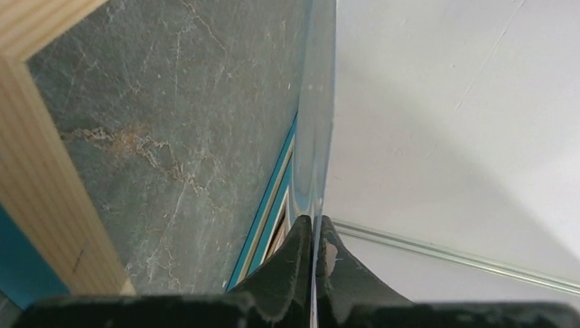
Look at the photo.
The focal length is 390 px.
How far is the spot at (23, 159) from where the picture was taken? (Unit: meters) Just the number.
0.087
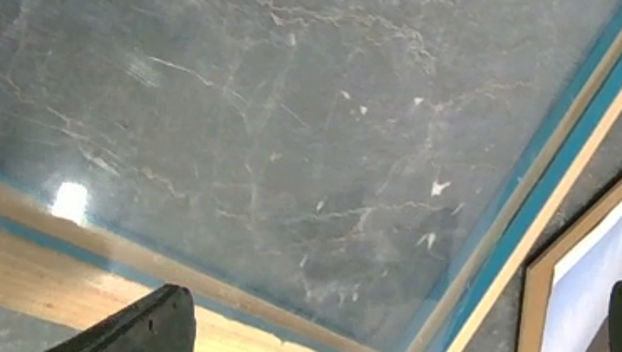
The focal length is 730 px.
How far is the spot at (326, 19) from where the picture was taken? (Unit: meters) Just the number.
0.196
